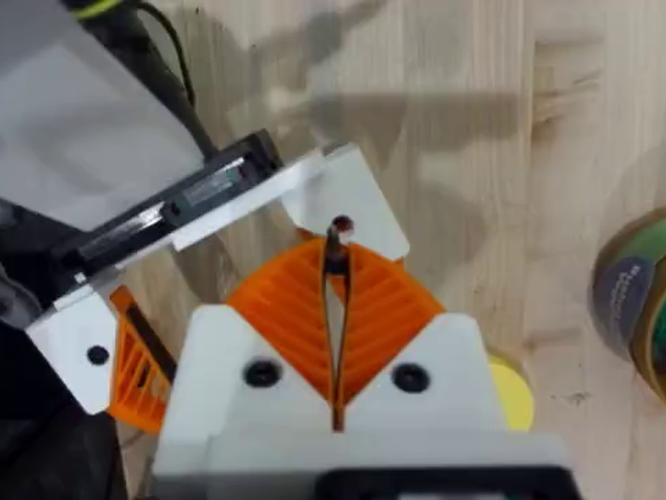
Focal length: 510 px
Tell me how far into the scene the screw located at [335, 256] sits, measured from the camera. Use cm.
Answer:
Estimated at 16.0 cm.
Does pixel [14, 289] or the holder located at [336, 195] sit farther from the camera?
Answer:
Pixel [14, 289] sits farther back.
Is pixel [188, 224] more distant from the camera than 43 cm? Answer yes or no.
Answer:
No
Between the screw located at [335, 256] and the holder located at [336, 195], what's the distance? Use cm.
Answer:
Looks like 6.5 cm.
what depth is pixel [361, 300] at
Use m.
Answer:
That's 0.141 m.
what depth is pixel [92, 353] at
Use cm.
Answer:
About 23.7 cm from the camera.
